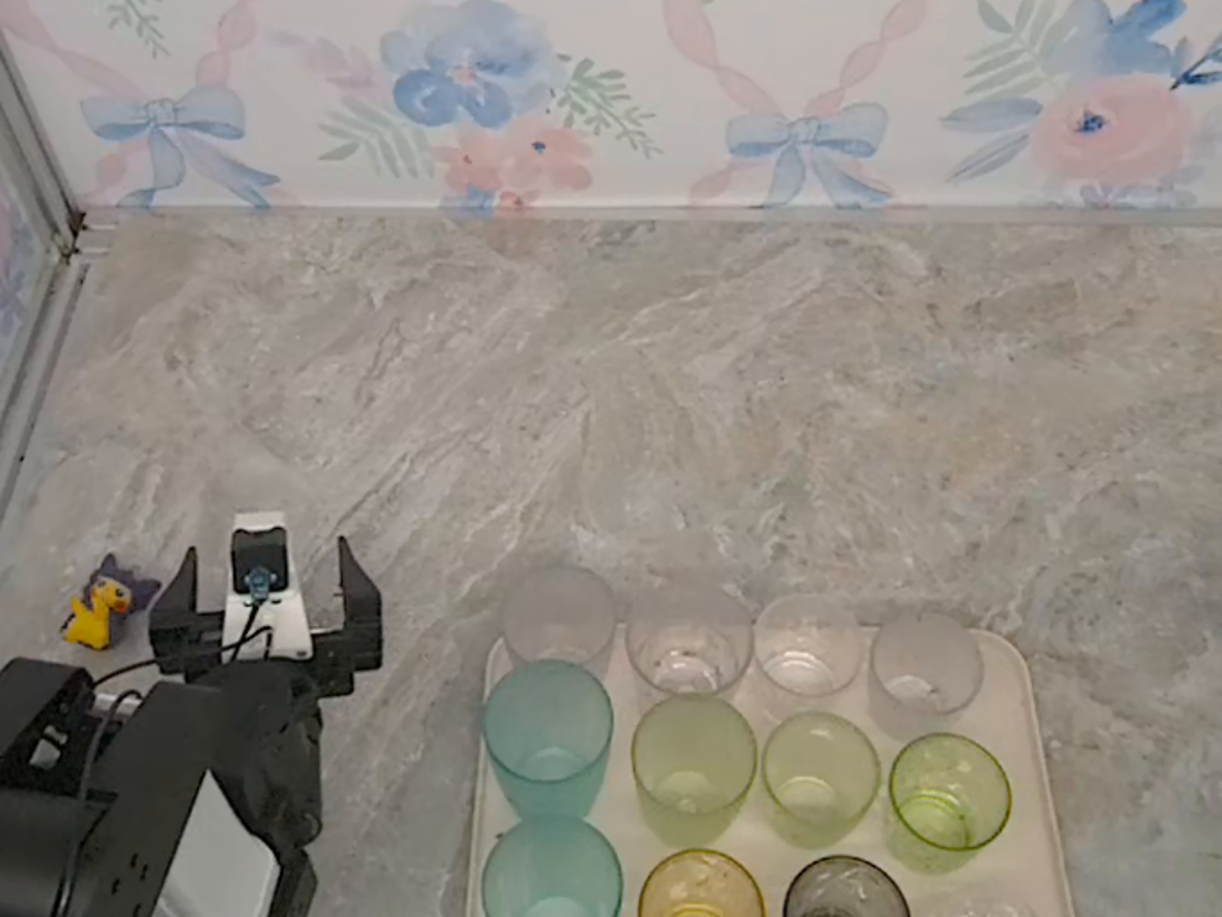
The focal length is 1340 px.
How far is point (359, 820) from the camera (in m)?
0.886
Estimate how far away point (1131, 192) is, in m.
1.289
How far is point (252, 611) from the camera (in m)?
0.751
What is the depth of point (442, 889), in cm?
85.9
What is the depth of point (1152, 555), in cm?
102.3
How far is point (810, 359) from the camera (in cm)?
115.1
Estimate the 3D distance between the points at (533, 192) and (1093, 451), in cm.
55.2
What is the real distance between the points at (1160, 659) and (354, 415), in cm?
64.8
